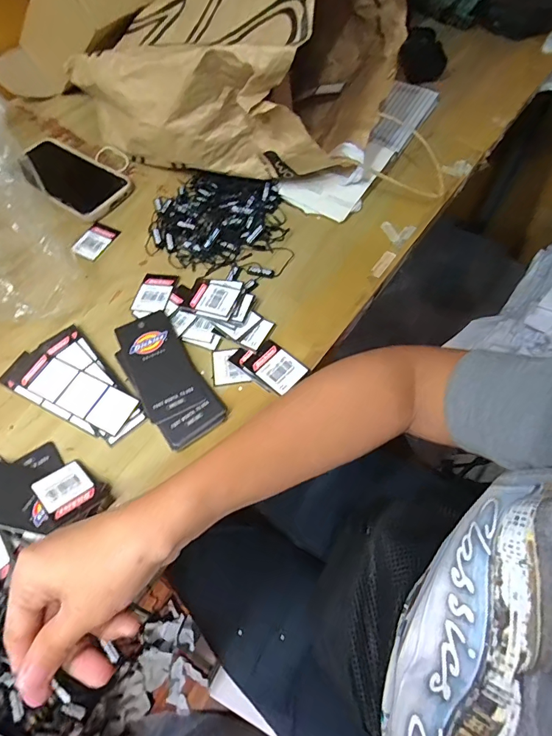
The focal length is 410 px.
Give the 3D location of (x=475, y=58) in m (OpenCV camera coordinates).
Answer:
(0.307, -0.477, 0.626)

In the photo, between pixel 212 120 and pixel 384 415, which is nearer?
pixel 384 415

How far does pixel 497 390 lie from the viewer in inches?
9.91

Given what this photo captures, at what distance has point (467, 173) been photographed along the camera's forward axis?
19.28 inches

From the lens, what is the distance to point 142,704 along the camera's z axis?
3.036 ft

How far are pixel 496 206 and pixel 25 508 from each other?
1.191 m

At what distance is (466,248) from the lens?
1.023 m

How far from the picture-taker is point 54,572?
20.2cm

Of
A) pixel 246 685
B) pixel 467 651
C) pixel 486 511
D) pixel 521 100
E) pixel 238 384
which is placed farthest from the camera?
pixel 521 100

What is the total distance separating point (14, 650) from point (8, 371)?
0.249 metres

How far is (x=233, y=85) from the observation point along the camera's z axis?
36.9cm

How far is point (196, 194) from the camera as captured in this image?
1.548 ft

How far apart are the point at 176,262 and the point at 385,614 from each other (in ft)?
1.284

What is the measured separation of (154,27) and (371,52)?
0.814 ft

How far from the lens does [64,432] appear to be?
348 millimetres

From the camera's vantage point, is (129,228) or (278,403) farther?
(129,228)

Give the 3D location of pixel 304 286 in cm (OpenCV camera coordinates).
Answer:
(2.9, -8.4, 41.5)

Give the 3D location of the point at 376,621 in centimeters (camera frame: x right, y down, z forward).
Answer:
(8.7, 22.0, 35.3)

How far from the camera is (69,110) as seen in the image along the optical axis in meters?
0.573

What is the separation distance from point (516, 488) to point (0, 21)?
80.4 cm

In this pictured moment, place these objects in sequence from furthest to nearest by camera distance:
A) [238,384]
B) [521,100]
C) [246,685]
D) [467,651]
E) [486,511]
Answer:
1. [521,100]
2. [246,685]
3. [238,384]
4. [486,511]
5. [467,651]

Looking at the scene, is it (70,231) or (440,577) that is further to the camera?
(70,231)

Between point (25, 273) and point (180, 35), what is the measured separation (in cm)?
29.1
